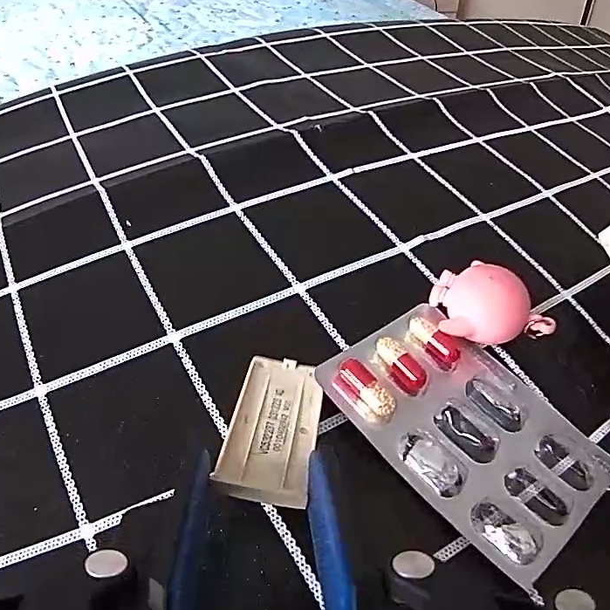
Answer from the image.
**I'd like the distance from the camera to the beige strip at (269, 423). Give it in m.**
Estimated at 0.145 m.

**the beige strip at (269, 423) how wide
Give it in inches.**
It measures about 0.9 in.

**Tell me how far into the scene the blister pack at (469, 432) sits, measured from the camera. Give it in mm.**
I'd estimate 150 mm.

